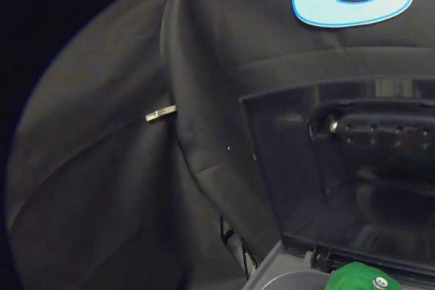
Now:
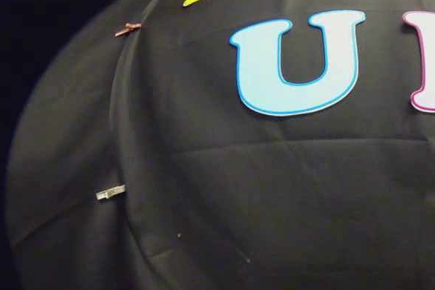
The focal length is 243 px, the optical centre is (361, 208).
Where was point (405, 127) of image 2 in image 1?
out of view
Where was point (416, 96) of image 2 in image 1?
out of view
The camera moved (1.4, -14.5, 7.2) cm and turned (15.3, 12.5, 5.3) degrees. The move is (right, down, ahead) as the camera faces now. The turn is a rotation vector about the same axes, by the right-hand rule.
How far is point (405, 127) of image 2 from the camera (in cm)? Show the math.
Match in image 1: out of view, so can't triangulate
Estimated depth ~ 41.1 cm
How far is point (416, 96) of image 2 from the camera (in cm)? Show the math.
Match in image 1: out of view, so can't triangulate
Estimated depth ~ 39.0 cm
